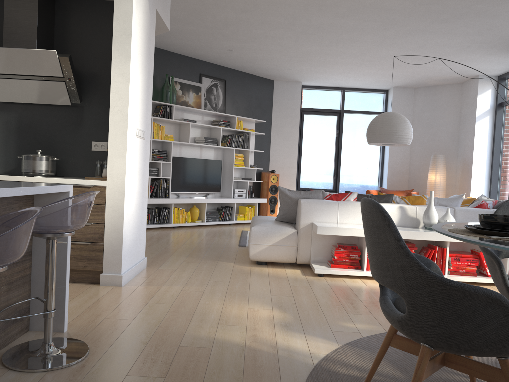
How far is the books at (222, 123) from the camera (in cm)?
824.3
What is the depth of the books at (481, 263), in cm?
443.9
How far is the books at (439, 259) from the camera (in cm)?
443.3
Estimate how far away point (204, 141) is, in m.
7.970
